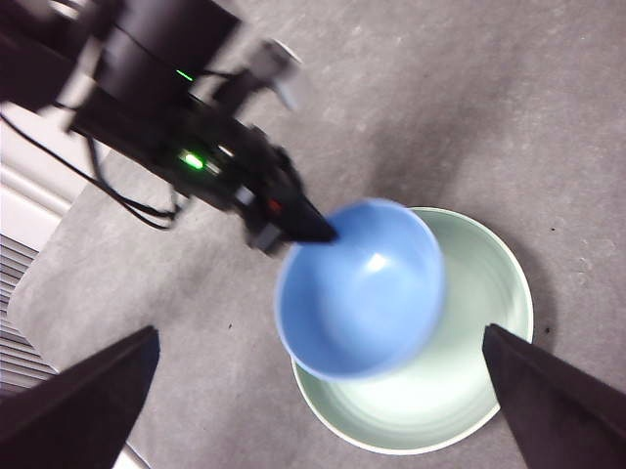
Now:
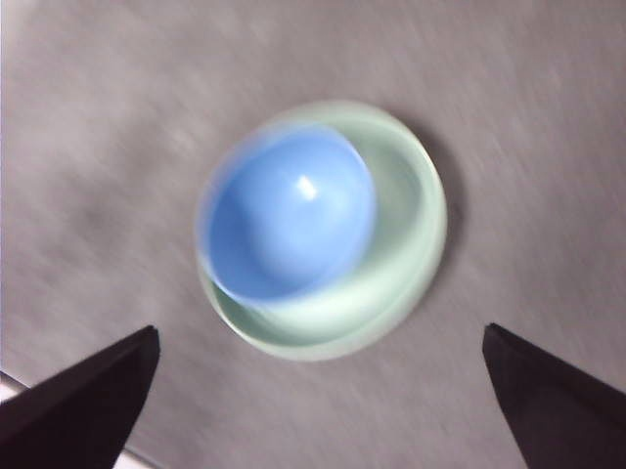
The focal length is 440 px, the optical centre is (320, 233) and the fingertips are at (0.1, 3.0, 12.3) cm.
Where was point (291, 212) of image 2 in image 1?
[362, 283]
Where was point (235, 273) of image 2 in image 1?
[301, 335]
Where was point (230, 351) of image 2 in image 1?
[303, 429]
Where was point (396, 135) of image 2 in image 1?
[485, 233]
